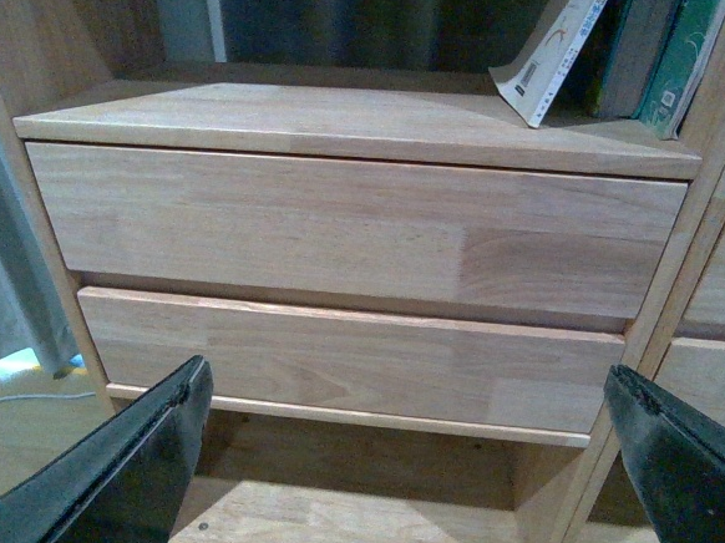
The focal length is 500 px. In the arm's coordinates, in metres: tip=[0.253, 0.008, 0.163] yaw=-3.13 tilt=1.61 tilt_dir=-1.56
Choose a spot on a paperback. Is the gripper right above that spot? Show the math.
Paperback: at (562, 46)
Going straight down, the gripper lands at: (393, 516)
Error right in the image ≈ 0.151 m
Error up in the image ≈ 0.359 m
Image right, in the arm's axes = (cos(yaw), sin(yaw)) = (cos(-3.13), sin(-3.13)) = (-1.000, -0.012)
Image up, in the arm's axes = (-sin(yaw), cos(yaw)) = (0.012, -1.000)
Move = error right · image right + error up · image up = 0.151 · (-1.000, -0.012) + 0.359 · (0.012, -1.000) = (-0.147, -0.361) m
Target = tip + move = (0.253, 0.008) + (-0.147, -0.361) = (0.106, -0.353) m
Length of the move = √((-0.147)² + (-0.361)²) = 0.390 m
Lined up (within 0.02 m)? 0.390 ≥ 0.02, so no
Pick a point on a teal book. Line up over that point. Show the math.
Teal book: at (688, 44)
Going straight down, the gripper lands at: (393, 516)
Error right in the image ≈ 0.239 m
Error up in the image ≈ 0.335 m
Image right, in the arm's axes = (cos(yaw), sin(yaw)) = (cos(-3.13), sin(-3.13)) = (-1.000, -0.012)
Image up, in the arm's axes = (-sin(yaw), cos(yaw)) = (0.012, -1.000)
Move = error right · image right + error up · image up = 0.239 · (-1.000, -0.012) + 0.335 · (0.012, -1.000) = (-0.235, -0.338) m
Target = tip + move = (0.253, 0.008) + (-0.235, -0.338) = (0.018, -0.330) m
Length of the move = √((-0.235)² + (-0.338)²) = 0.412 m
Already lined up (within 0.02 m)? 0.412 ≥ 0.02, so no
